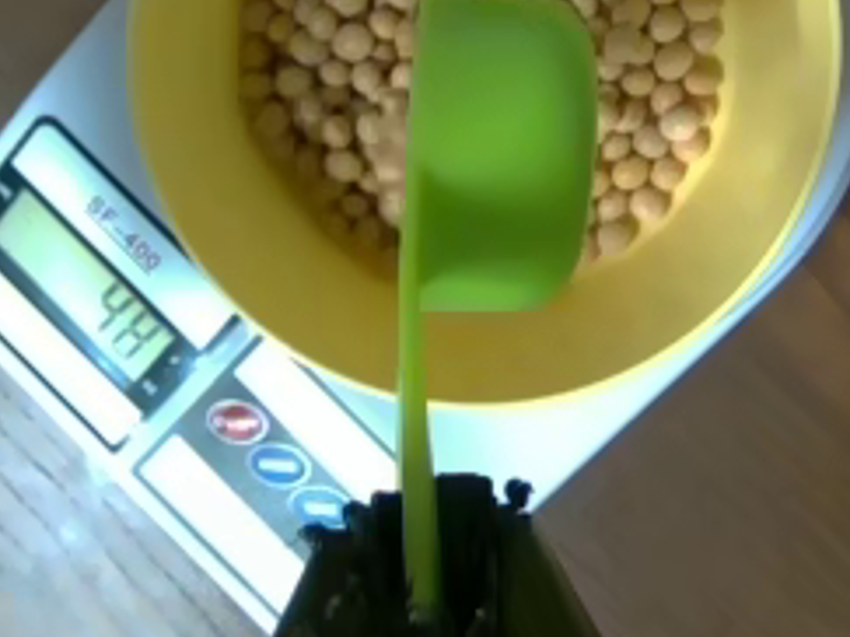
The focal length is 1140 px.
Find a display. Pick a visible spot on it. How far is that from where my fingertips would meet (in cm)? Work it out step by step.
Where the fingertips would meet: pixel (392, 624), depth ~ 9.5 cm
Display: pixel (92, 299), depth ~ 27.7 cm
Forward = object depth - fingertip depth = 27.7 - 9.5 = 18.2 cm
Right of the fingertips ~ -7.4 cm
Down from the fingertips ~ -1.2 cm
Distance = sqrt(forward**2 + right**2 + down**2) = sqrt(18.2**2 + (-7.4)**2 + (-1.2)**2) = 19.7 cm
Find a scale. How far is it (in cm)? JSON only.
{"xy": [239, 442], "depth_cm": 27.4}
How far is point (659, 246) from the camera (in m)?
0.217
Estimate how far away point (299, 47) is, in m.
0.223
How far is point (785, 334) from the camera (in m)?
0.267
